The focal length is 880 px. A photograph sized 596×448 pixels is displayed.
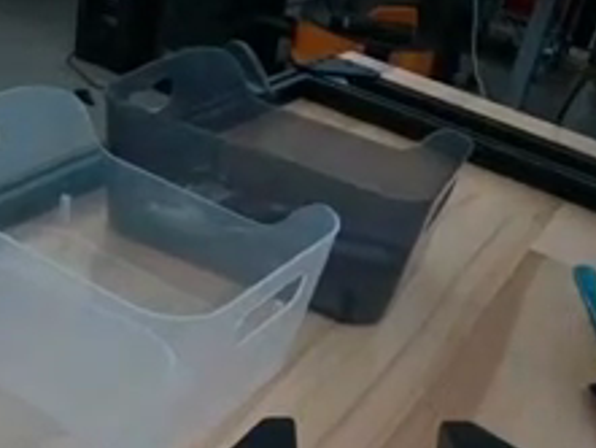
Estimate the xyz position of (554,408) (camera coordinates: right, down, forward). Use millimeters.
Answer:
(135, 97, 451)

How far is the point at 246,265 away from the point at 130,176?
8.4cm

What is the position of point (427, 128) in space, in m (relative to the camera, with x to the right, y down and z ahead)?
(0.111, -0.080, 0.763)

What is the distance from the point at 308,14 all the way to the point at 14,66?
102.5 cm

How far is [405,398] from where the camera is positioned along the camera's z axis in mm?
431

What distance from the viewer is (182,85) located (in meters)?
0.581

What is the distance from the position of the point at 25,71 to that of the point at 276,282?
2893mm

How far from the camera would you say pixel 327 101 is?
791 mm

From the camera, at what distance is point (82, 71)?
10.422 feet

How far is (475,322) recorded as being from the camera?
0.511 meters

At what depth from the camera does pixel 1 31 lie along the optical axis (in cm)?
335.0

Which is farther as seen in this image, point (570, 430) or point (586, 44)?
point (586, 44)

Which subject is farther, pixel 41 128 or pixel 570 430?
pixel 41 128

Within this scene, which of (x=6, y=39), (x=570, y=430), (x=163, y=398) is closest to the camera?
(x=163, y=398)

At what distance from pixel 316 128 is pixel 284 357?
20.5 centimetres

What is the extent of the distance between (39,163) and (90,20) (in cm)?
288.1

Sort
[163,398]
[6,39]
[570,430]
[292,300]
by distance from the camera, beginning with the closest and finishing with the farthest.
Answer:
[163,398], [292,300], [570,430], [6,39]

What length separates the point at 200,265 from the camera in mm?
498

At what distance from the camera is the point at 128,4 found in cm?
307.7

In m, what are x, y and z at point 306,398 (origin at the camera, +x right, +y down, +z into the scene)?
(0.004, 0.084, 0.413)

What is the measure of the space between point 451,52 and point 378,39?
346mm

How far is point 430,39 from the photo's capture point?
9.422 feet
